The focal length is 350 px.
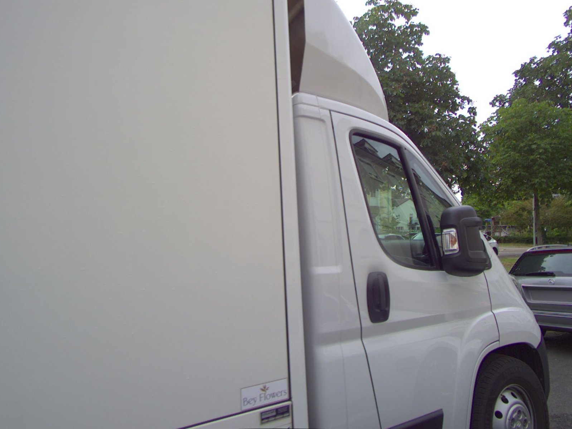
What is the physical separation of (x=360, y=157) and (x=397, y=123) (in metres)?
0.40

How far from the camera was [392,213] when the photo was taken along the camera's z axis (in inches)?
65.3

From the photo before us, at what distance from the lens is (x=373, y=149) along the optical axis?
1.77 metres

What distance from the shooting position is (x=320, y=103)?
1.59 metres

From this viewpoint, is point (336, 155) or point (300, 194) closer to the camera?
point (300, 194)

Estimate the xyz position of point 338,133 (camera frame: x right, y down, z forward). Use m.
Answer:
(0.23, -0.34, 1.57)

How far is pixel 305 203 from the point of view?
141 centimetres

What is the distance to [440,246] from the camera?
1875mm

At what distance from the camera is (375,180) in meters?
1.60

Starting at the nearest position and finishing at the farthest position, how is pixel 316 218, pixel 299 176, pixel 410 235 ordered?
pixel 316 218, pixel 299 176, pixel 410 235

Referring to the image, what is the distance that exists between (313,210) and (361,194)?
0.92 feet

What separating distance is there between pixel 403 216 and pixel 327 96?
70 cm

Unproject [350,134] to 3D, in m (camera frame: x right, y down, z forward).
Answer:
(0.30, -0.36, 1.67)

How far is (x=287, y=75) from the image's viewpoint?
154cm

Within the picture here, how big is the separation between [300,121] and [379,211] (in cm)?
56

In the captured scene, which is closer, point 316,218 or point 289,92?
point 316,218

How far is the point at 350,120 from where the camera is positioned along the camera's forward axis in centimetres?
176

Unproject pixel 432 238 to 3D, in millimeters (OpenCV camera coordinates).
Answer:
(749, 116, 1798)

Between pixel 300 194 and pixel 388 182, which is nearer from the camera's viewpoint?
pixel 300 194

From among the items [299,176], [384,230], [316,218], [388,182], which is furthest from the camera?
[388,182]

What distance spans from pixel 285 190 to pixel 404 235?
984mm

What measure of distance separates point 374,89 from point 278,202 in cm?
118

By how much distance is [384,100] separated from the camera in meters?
1.99
